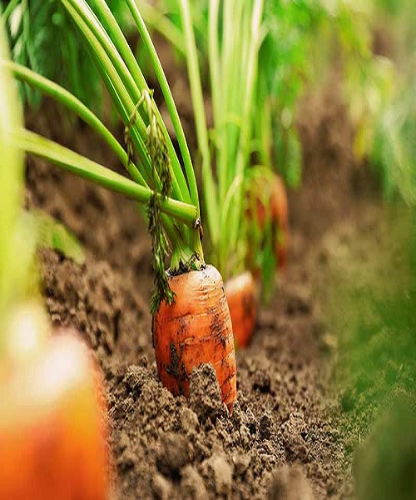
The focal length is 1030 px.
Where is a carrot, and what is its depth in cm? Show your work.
Position in the image: (195, 333)
Edge pixels: (187, 395), (192, 272)
Apparent size = sqrt((192 - 187)**2 + (395 - 272)**2) = 123 px
Actual size ~ 6.3 cm
Distance from the camera = focal length * actual size / apparent size = 1030 * 6.3 / 123 = 52.8 cm
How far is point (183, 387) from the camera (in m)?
0.519
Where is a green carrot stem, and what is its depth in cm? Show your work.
Position in the image: (99, 173)
Edge pixels: (12, 133), (195, 218)
Apparent size = sqrt((195 - 12)**2 + (218 - 133)**2) = 202 px
Actual size ~ 9.5 cm
Distance from the camera = focal length * actual size / apparent size = 1030 * 9.5 / 202 = 48.4 cm
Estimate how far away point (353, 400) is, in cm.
55.4
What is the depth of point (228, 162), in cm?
68.9
